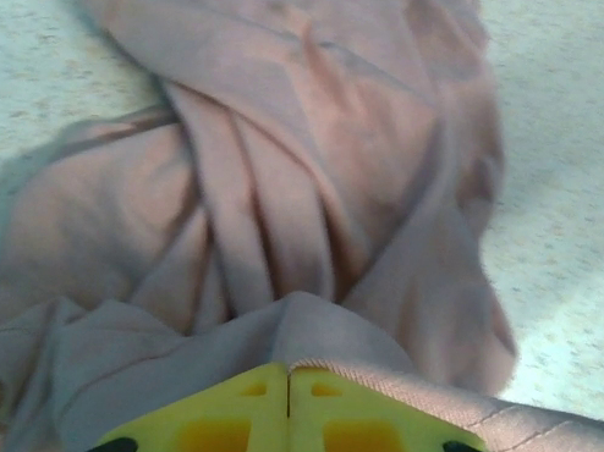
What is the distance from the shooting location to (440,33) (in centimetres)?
28.8

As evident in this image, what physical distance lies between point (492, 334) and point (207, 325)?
5.12 inches

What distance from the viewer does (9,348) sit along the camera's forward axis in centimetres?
15.7

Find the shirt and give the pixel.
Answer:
(289, 360)

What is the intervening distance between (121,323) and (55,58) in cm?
14.7

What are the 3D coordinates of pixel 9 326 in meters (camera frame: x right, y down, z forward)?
(-0.104, 0.036, 0.164)

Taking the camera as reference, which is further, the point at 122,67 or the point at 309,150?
the point at 122,67

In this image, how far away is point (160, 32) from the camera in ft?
0.694

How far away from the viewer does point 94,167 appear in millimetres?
184

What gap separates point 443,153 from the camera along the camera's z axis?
241 mm

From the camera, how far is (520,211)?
1.045ft

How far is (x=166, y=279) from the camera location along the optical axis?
0.183 metres

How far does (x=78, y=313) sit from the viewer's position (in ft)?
0.577

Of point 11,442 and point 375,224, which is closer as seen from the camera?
point 11,442

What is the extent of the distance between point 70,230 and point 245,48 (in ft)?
0.359

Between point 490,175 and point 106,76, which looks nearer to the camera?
point 106,76

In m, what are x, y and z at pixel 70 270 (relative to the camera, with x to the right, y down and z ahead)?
(-0.089, 0.017, 0.180)

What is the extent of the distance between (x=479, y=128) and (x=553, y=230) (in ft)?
0.330
